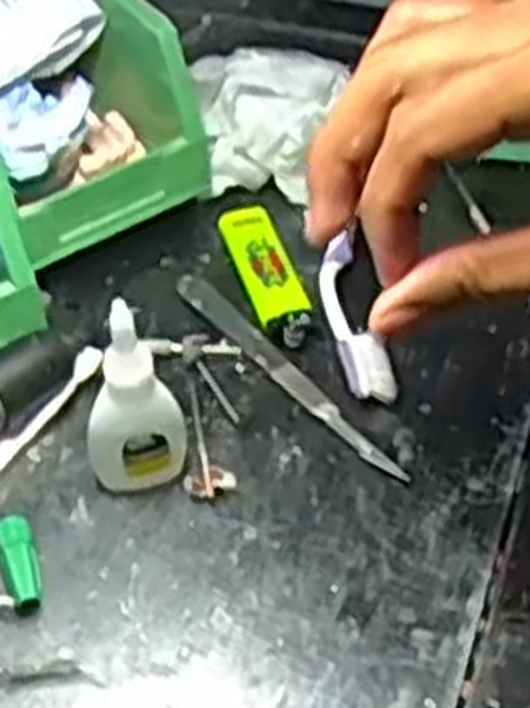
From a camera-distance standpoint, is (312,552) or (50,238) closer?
(312,552)

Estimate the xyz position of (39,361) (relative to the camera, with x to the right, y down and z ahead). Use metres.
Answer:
(-0.084, 0.003, 0.470)

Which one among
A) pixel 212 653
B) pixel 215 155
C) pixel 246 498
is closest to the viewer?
pixel 212 653

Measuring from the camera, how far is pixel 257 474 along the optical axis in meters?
0.47

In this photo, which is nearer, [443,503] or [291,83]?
[443,503]

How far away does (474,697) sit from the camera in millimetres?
414

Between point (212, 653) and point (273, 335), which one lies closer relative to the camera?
point (212, 653)

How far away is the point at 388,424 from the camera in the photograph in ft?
1.61

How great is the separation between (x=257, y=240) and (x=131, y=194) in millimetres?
58

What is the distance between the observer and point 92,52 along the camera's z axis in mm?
581

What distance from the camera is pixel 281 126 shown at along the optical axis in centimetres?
54.7

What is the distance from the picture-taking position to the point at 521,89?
0.33 m

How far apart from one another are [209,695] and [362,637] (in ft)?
0.18

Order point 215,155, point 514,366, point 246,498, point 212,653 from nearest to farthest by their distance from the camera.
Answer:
point 212,653
point 246,498
point 514,366
point 215,155

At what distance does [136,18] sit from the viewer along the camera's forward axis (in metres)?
0.54

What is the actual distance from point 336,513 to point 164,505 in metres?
0.06

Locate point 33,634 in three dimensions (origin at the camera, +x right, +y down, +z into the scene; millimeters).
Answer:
(-79, 96, 425)

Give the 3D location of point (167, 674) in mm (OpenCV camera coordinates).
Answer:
(-32, 107, 416)

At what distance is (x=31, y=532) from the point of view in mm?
442

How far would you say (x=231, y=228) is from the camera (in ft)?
1.82

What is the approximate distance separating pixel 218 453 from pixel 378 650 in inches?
3.92

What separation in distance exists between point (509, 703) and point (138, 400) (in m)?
0.16

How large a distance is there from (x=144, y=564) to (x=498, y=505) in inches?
5.14
